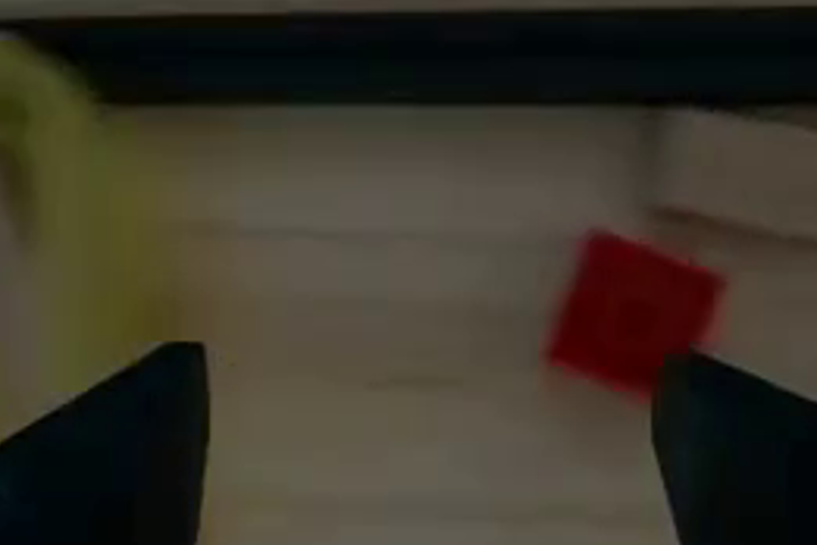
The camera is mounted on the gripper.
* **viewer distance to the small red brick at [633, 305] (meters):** 0.231
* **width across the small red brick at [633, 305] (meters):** 0.032
